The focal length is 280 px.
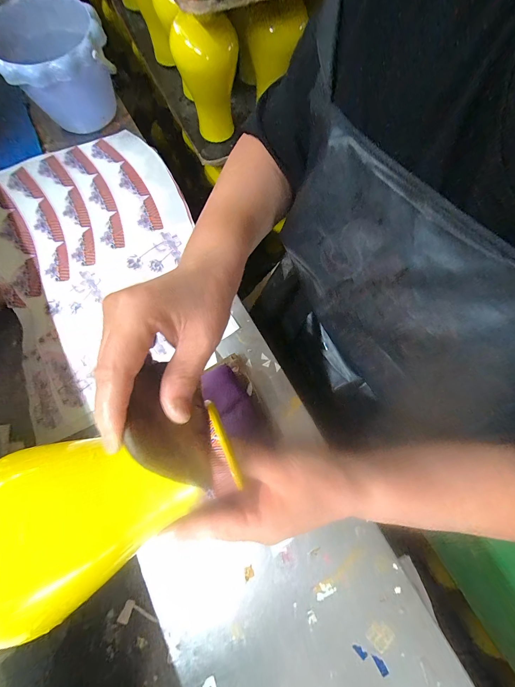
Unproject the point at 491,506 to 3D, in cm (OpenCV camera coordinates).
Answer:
(19.8, 13.6, 24.3)

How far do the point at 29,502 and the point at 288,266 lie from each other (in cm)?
38.9

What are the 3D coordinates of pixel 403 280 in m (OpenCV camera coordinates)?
(0.112, -0.050, 0.211)

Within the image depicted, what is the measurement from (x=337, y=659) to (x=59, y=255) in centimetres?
59.5

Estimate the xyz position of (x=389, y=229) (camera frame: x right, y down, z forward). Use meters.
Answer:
(0.100, -0.088, 0.206)

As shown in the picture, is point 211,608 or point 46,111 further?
point 46,111

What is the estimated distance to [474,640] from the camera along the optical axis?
0.693m

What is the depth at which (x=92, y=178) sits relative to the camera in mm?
437

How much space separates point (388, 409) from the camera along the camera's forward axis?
0.974 ft

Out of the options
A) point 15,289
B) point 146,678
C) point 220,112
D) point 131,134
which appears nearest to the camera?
point 146,678

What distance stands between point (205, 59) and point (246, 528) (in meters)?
0.612

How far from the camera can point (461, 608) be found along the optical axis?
72.4cm

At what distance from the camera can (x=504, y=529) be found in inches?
9.77

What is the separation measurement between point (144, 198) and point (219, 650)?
22.38 inches

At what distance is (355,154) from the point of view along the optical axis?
7.72 inches

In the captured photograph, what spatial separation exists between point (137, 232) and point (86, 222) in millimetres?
82

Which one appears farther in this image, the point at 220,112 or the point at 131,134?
the point at 220,112

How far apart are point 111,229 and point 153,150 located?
163 mm

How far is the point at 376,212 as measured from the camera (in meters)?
0.209

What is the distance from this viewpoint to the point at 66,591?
17.8 centimetres

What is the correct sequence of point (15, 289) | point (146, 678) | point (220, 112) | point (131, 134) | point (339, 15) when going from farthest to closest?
point (220, 112) > point (131, 134) > point (15, 289) > point (146, 678) > point (339, 15)

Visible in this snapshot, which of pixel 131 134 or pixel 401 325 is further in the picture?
pixel 131 134

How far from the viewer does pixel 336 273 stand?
0.252 m
